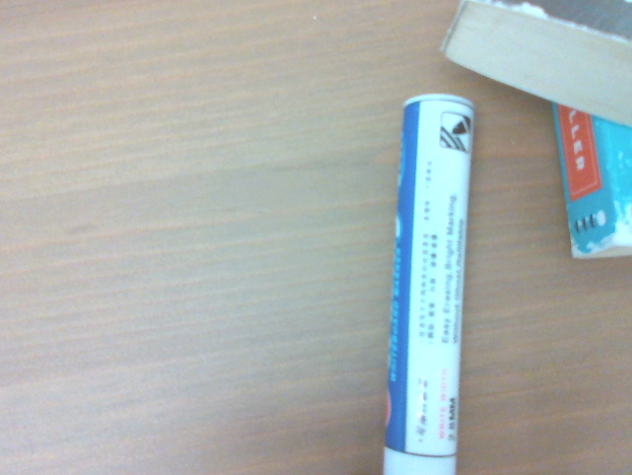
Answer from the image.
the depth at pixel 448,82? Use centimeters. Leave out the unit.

15.7

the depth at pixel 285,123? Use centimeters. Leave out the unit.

15.7

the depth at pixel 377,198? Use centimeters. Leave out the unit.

15.4

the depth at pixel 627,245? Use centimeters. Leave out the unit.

12.9

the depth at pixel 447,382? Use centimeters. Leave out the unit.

13.6

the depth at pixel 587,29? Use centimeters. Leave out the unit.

11.2

